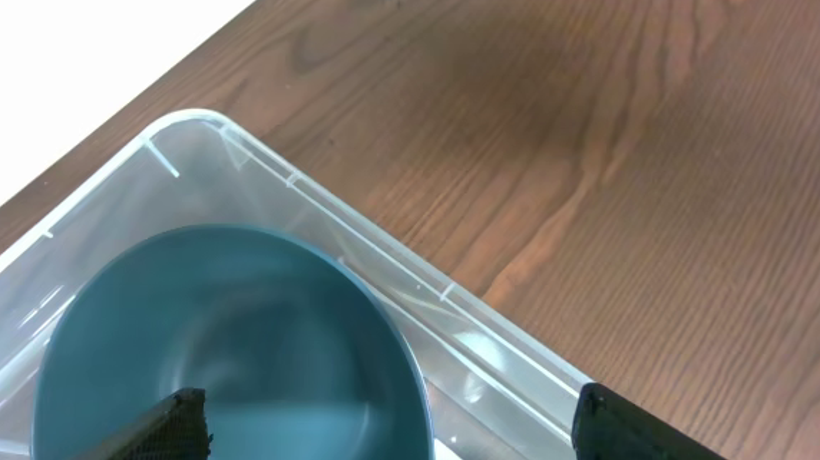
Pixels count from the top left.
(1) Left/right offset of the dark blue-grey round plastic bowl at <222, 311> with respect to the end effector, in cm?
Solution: 7.7 centimeters to the left.
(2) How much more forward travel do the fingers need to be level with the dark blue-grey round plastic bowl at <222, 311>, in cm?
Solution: It's 12.0 centimeters.
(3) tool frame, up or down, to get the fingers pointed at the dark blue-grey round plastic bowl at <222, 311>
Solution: Go down.
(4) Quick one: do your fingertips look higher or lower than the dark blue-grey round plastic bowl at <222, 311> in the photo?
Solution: The fingertips are lower in the photo.
